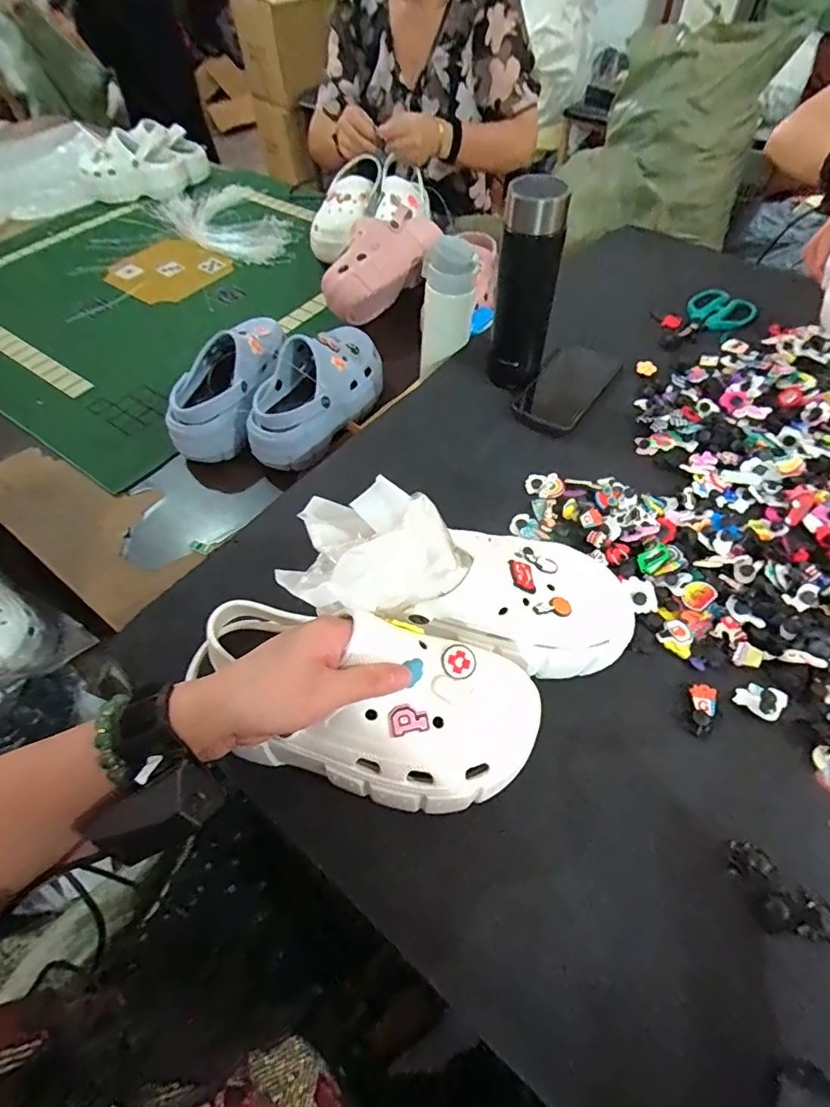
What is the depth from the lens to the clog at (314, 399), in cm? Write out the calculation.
Edge pixels: (250, 450), (370, 338)
Real size across the view ≈ 23.4 cm
Size in the image = √((370 - 250)² + (450 - 338)²) = 164 px
Focal length ≈ 520 px
Distance = focal length · real size / size in the image = 520 · 23.4 / 164 = 74.2 cm
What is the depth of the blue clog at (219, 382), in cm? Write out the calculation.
Edge pixels: (253, 318), (199, 463)
Real size across the view ≈ 21.6 cm
Size in the image = √((253 - 199)² + (463 - 318)²) = 155 px
Distance = focal length · real size / size in the image = 520 · 21.6 / 155 = 72.5 cm
